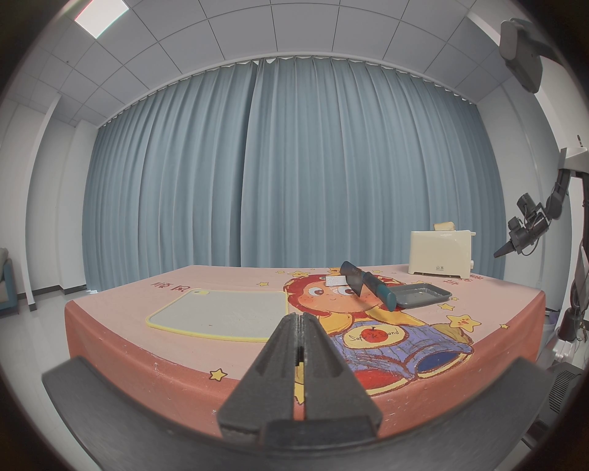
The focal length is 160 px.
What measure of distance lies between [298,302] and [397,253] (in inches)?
46.50

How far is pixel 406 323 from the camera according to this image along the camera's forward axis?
0.687 feet

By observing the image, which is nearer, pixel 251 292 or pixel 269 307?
pixel 269 307

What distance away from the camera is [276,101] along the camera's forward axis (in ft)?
3.820

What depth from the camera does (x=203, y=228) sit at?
1.199 metres

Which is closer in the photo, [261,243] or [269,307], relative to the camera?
[269,307]

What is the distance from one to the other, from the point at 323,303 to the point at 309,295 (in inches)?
2.18

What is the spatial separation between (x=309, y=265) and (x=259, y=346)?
40.20 inches

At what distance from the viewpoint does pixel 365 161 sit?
117.1cm

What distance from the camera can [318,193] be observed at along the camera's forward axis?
46.03 inches

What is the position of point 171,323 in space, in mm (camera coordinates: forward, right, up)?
(205, -207, -150)

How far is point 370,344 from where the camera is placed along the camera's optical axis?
0.179 metres

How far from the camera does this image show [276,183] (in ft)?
3.925

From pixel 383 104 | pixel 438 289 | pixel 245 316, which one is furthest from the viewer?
pixel 383 104

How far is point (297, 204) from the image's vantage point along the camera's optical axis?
3.816 feet

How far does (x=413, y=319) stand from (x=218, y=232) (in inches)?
49.72

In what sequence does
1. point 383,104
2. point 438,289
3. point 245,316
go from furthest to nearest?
point 383,104 → point 438,289 → point 245,316

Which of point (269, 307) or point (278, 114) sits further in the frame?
point (278, 114)

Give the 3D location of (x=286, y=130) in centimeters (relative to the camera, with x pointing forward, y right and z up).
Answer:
(117.7, -6.5, 86.5)

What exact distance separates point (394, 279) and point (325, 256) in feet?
2.342

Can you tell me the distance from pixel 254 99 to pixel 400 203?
157.3 centimetres

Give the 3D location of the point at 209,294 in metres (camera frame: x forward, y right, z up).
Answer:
(0.354, -0.211, -0.147)

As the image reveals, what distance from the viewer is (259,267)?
1.197m
